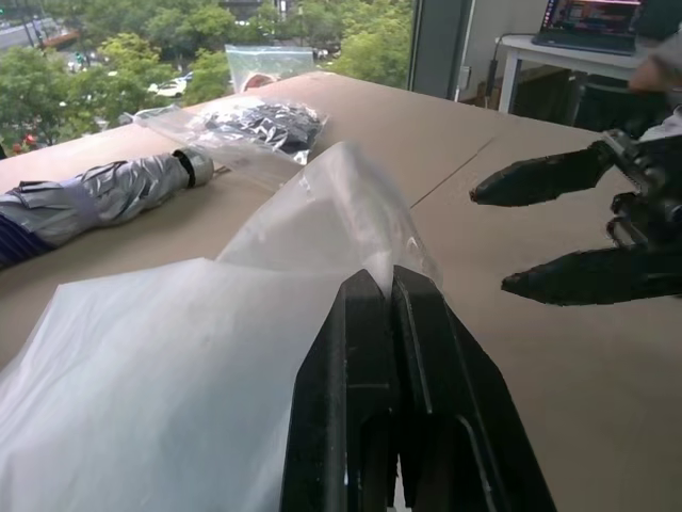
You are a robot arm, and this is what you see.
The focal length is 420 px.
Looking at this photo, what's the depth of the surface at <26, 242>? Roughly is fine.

Approx. 318 mm

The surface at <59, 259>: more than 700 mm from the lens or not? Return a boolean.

False

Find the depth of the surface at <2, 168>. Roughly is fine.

Approx. 449 mm

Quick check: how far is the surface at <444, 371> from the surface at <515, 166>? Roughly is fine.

Approx. 184 mm

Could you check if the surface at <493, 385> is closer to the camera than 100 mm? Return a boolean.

True

